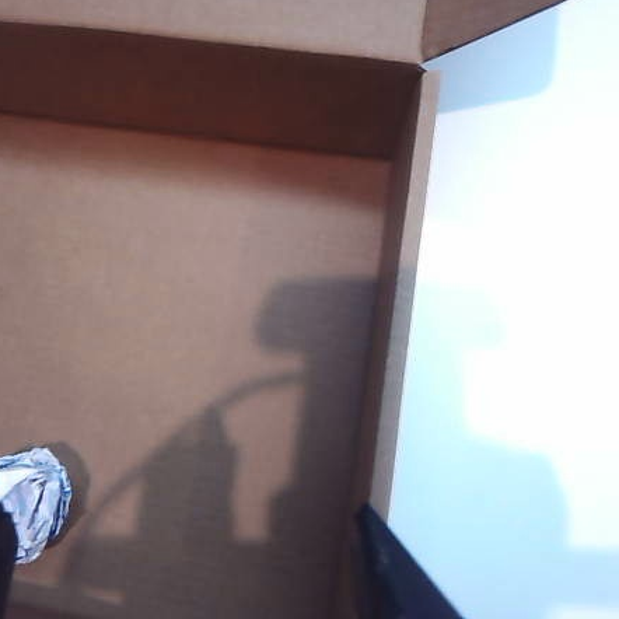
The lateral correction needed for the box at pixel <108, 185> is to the left.
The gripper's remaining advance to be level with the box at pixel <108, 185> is 17.3 cm.
